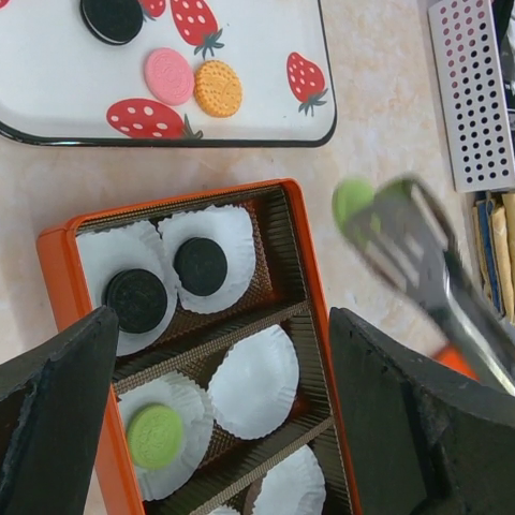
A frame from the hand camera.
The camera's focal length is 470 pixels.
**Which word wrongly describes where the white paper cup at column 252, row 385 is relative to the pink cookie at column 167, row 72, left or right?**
left

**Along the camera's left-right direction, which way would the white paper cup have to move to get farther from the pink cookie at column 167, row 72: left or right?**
right

